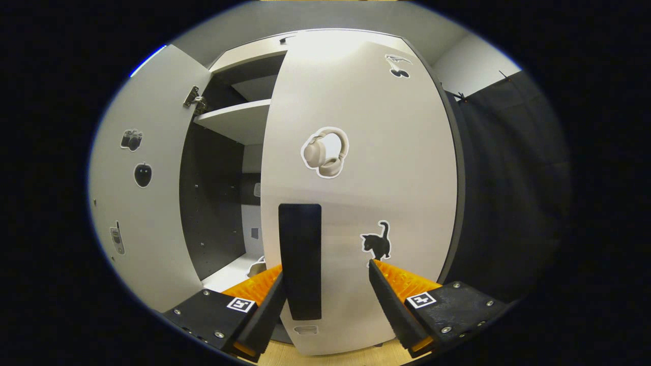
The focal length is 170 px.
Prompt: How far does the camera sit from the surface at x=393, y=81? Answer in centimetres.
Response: 16.6cm

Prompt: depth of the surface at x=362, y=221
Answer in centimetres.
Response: 16.1cm

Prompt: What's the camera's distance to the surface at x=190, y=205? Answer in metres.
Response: 0.279m

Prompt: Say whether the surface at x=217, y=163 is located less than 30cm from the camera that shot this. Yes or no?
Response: no

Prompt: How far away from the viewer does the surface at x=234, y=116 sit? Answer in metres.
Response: 0.296m

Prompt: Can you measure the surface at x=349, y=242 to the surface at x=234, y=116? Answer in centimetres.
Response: 37.0cm

